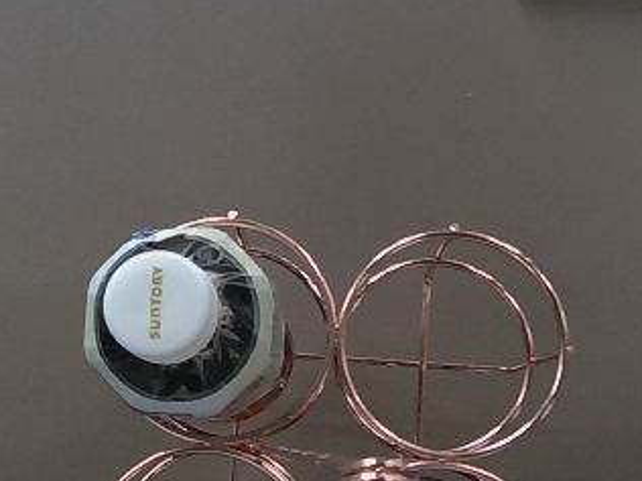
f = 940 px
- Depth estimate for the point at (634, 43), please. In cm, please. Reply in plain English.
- The point at (634, 43) is at a depth of 58.1cm.
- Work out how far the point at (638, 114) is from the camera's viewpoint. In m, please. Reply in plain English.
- The z-distance from the camera to the point at (638, 114) is 0.570m.
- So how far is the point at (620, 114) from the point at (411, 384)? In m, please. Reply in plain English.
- A string stretched from the point at (620, 114) to the point at (411, 384) would measure 0.205m.
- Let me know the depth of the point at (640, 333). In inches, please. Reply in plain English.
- The point at (640, 333) appears at a camera distance of 21.2in.
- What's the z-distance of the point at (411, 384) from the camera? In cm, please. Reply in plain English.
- Seen from the camera, the point at (411, 384) lies at a depth of 52.8cm.
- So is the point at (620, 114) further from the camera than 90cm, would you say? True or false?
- False.
